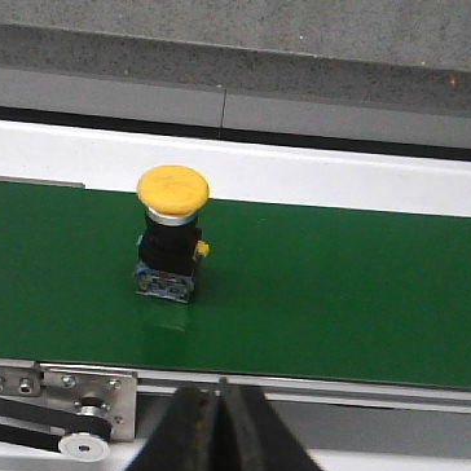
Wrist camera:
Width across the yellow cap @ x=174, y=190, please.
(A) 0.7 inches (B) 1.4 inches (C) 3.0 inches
B
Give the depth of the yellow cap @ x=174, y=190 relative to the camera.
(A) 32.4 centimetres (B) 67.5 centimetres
A
